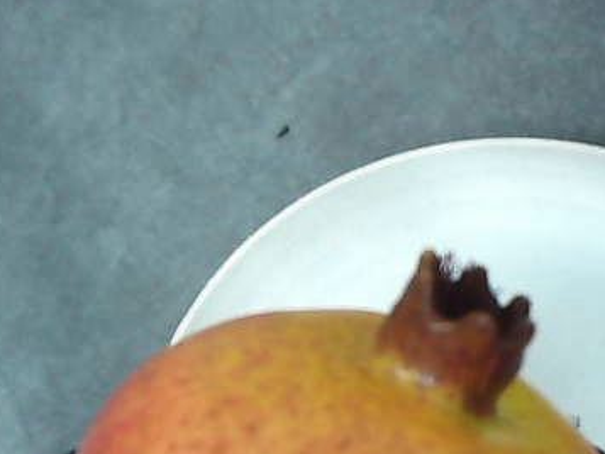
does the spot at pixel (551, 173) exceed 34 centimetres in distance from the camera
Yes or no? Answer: no
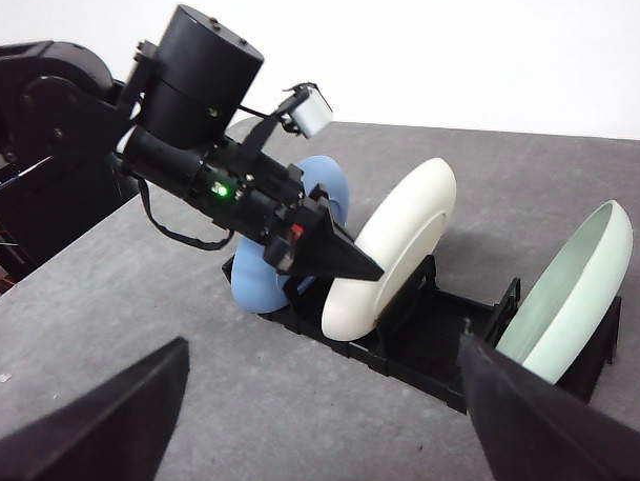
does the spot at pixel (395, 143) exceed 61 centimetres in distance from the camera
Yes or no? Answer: yes
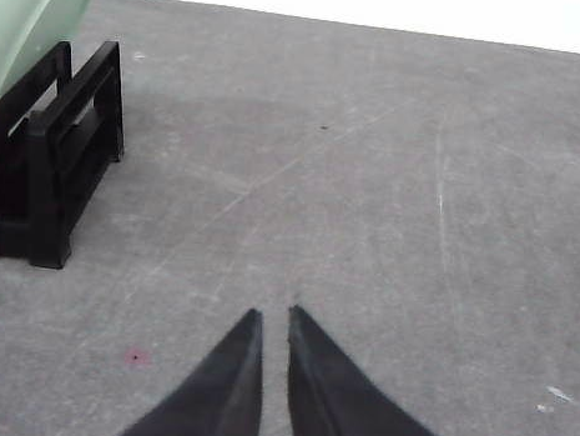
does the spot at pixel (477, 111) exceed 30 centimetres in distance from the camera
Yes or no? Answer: yes
